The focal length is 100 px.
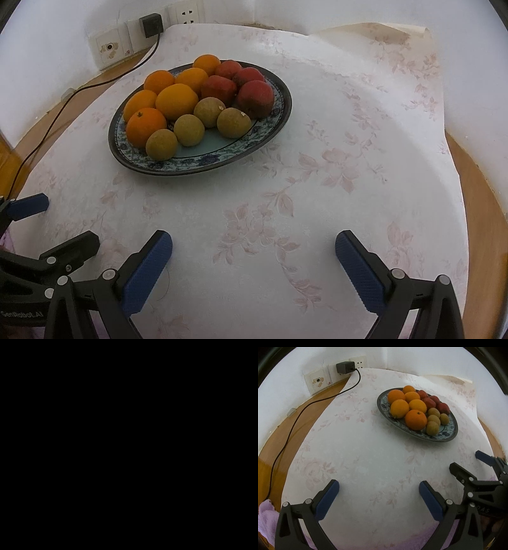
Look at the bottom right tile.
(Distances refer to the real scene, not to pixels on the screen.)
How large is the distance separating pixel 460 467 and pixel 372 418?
16.4 cm

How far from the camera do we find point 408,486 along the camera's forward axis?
0.111 m

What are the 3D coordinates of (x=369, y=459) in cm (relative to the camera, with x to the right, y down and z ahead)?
(-1.3, 0.7, 12.8)

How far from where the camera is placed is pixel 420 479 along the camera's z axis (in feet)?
0.378

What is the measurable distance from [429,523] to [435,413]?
177 mm

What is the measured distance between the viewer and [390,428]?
15.3 cm

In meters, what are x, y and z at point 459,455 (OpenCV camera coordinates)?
(0.149, 0.003, 0.132)

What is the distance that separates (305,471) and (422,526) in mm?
185

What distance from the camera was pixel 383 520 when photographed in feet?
0.300

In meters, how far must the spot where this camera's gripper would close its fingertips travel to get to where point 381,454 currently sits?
0.035

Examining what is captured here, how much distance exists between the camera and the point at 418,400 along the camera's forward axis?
14.4 centimetres

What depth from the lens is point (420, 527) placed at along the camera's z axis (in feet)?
0.279

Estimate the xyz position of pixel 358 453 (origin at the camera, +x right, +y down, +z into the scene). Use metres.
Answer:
(-0.029, 0.000, 0.131)

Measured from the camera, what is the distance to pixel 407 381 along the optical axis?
26.4 cm

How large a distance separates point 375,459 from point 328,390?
12.33 inches

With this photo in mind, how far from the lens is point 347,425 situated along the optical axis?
15.7 cm

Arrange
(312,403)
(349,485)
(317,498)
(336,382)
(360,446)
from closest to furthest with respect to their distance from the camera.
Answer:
(317,498) < (349,485) < (360,446) < (312,403) < (336,382)

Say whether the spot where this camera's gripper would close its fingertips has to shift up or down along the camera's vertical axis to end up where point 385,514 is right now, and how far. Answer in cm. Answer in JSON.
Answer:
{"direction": "down", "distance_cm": 3.5}

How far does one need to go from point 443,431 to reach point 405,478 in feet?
0.390

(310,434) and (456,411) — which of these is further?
(456,411)

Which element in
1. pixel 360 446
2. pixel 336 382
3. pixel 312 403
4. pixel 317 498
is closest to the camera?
pixel 317 498

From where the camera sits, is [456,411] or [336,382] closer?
[456,411]

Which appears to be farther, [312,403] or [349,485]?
[312,403]

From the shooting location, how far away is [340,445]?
0.450 feet

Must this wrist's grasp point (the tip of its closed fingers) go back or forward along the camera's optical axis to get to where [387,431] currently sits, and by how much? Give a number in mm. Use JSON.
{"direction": "forward", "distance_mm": 20}

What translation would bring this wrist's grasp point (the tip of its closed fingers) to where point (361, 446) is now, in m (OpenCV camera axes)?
(-0.026, -0.045, 0.006)

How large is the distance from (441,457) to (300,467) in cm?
23.3
